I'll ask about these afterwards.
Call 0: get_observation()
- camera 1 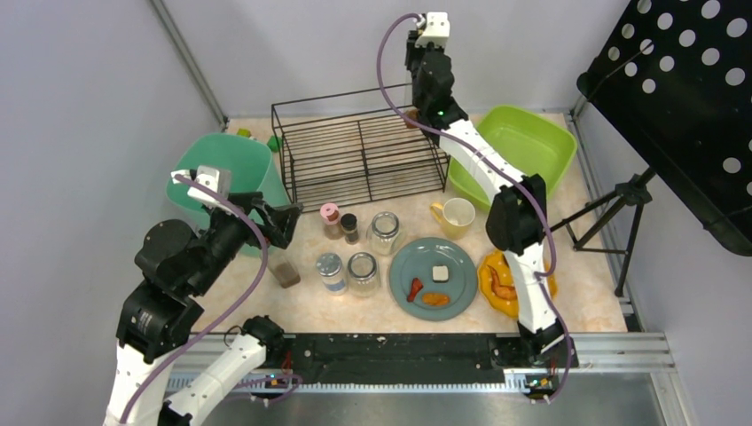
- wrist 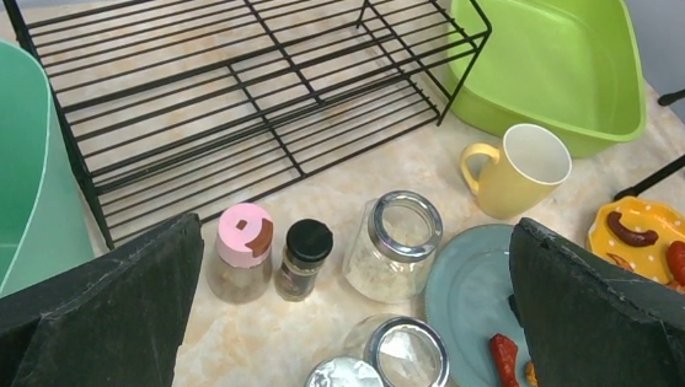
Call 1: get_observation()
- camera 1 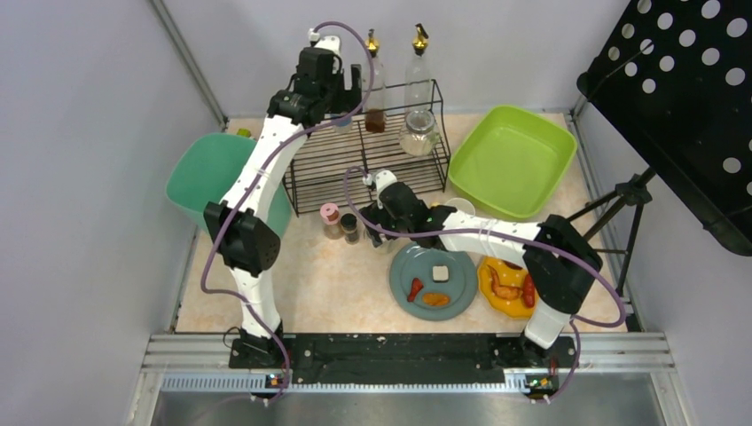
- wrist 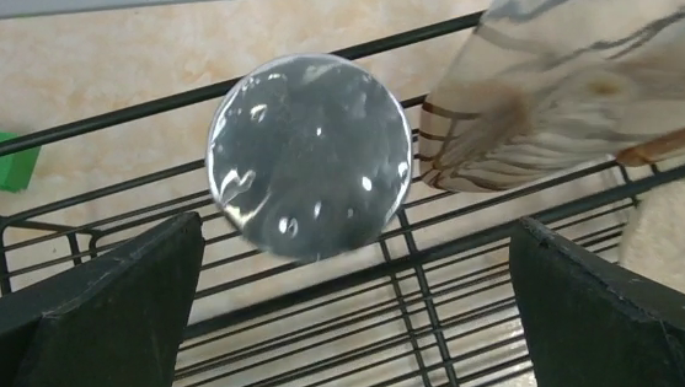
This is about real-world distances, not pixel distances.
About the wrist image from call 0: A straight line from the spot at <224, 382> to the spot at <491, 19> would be 67.1 cm long.
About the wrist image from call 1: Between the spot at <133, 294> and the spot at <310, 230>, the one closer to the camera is the spot at <133, 294>.
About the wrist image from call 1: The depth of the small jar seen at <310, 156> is 14.3 cm.
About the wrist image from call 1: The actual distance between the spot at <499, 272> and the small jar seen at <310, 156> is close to 32.8 cm.
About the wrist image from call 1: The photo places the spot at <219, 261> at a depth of 42.3 cm.
